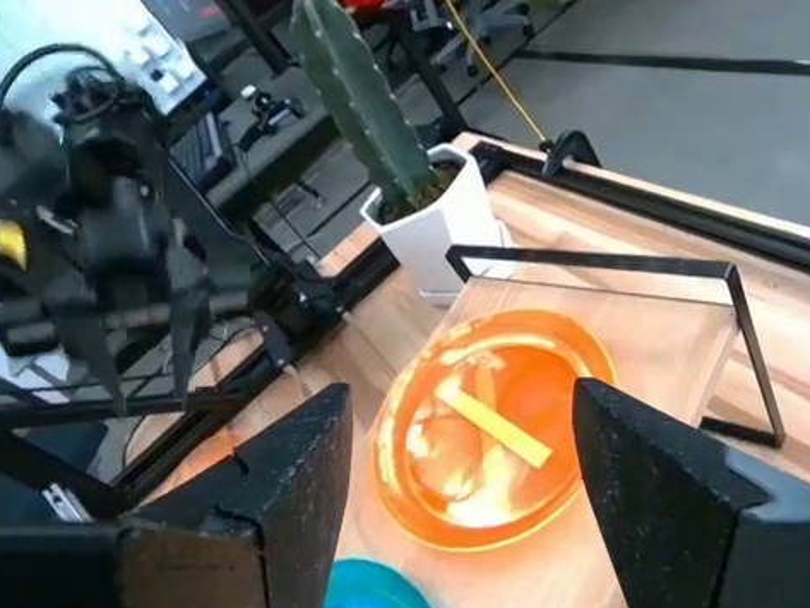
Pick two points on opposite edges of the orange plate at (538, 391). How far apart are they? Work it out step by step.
Actual span ≈ 15.5 cm
Edges: (449, 548), (526, 310)
Span in pixels = √((526 - 449)² + (548 - 310)²) = 250 px
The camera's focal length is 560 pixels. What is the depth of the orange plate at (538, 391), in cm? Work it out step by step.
Depth = focal length · actual span / span in pixels = 560 · 15.5 / 250 = 34.7 cm
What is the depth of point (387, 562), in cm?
31.5
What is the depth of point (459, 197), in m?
0.57
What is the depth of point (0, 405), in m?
0.66
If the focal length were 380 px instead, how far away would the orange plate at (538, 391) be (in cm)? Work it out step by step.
Depth = focal length · actual span / span in pixels = 380 · 15.5 / 250 = 23.6 cm
